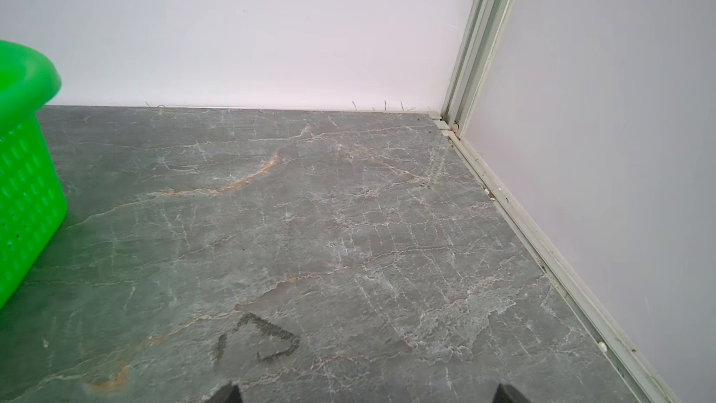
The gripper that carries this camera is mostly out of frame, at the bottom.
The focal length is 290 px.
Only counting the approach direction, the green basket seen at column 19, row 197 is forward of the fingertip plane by 4 in.
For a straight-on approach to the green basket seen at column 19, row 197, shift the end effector 8 in to the left and 1 in up.
